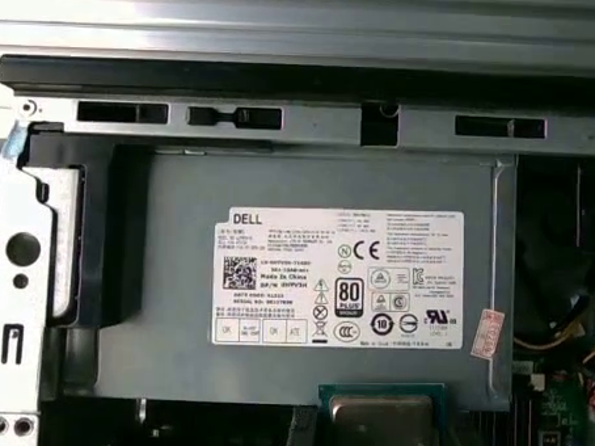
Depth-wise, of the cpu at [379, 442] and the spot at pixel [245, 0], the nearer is the cpu at [379, 442].
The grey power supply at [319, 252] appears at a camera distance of 0.161 metres.
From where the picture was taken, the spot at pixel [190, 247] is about 0.164 metres away.
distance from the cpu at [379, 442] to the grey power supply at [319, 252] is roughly 0.059 metres
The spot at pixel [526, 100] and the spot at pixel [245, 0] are 0.236 metres apart.
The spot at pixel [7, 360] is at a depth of 0.152 metres.
